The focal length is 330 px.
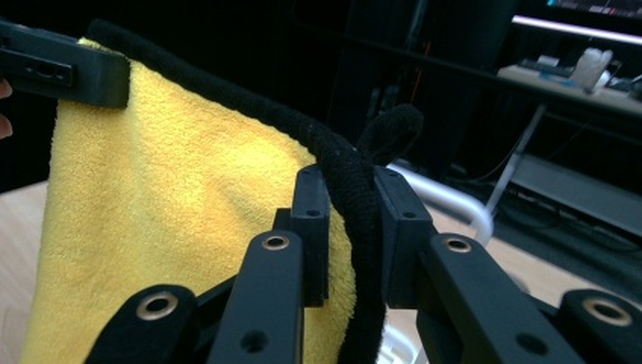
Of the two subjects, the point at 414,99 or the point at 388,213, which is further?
the point at 414,99

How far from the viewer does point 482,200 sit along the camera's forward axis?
1.784 metres

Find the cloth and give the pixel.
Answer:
[173,197]

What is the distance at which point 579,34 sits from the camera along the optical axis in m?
1.236

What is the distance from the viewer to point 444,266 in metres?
0.062

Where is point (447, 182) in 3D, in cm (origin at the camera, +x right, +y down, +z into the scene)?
(73.6, 0.6, 190.5)

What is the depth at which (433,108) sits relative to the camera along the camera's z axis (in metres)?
1.724

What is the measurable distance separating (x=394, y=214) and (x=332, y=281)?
0.024 m

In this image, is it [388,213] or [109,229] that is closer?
[388,213]

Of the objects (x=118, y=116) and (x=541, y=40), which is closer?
(x=118, y=116)

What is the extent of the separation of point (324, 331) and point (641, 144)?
6.502 ft

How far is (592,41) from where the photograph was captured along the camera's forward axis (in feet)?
4.034

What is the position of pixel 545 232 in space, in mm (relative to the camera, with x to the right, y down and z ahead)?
(1119, 254, 1622)

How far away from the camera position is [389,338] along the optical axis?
29.2cm

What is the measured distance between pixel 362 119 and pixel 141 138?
1.503 meters

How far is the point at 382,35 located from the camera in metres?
1.446

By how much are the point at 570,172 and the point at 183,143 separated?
1669 millimetres

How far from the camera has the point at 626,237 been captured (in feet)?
5.281
